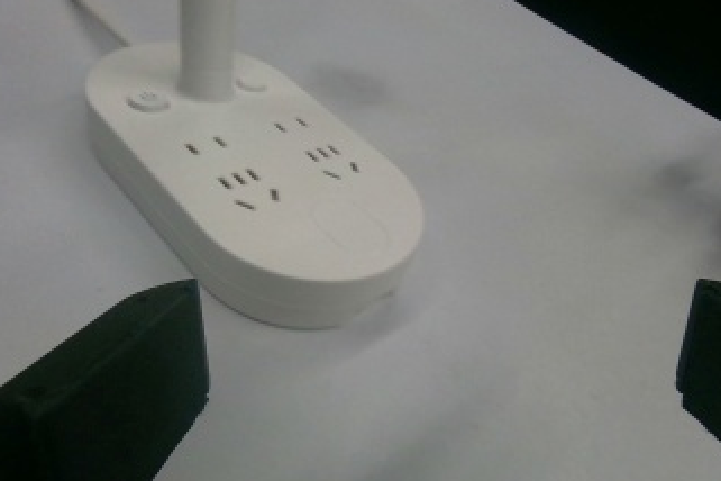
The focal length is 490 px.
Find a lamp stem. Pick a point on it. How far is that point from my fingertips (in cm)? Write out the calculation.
Where the fingertips would meet: at (439, 295), depth ≈ 11.4 cm
Lamp stem: at (203, 46), depth ≈ 20.5 cm
Ahead = object depth - fingertip depth = 20.5 - 11.4 = 9.1 cm
Right of the fingertips ≈ -9.2 cm
Down from the fingertips ≈ -9.9 cm
Straight-line distance = sqrt(ahead^2 + right^2 + down^2) = sqrt(9.1^2 + (-9.2)^2 + (-9.9)^2) = 16.3 cm
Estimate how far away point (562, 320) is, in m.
0.240
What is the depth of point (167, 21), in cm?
32.8
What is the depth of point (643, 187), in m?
0.365
